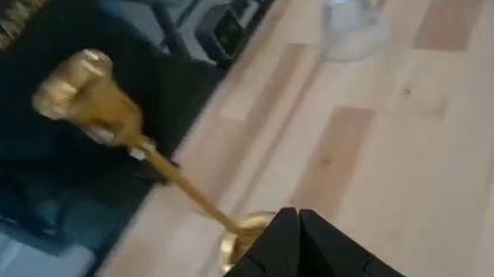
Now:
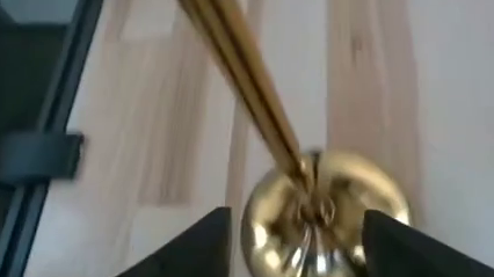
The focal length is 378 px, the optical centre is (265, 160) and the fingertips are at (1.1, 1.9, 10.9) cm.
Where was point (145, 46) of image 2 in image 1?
[228, 125]
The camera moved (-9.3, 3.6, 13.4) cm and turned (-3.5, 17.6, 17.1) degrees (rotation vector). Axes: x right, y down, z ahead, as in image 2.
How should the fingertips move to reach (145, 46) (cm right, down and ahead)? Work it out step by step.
Match in image 1: (228, 125)
Lens distortion: small
With the camera's turn undone = (228, 125) rotated by (3.5, -17.6, -17.1) degrees = (91, 130)
Parallax in y = 130 - 46 = 84 px
Pixels from centre = 130 - 160 = -30 px
Depth = (focal length * move down - pixels from centre * move ahead) / parallax = (378 * 3.6 - (-30) * 13.4) / 84 = (1360.8 - (-402)) / 84 = 1762.8 / 84 = 21.0 cm
Right of the camera = (x - centre x) * depth / focal length = (145 - 265) * 21.0 / 378 = -6.7 cm
Down from the camera = (y - centre y) * depth / focal length = (46 - 160) * 21.0 / 378 = -6.3 cm
From the fingertips = (right, down, depth) - fingertips = (-6.7, -6.3, 21.0) - (1.1, 1.9, 10.9) = (-7.8, -8.2, 10.1) cm
Is that point where the fingertips would close? no
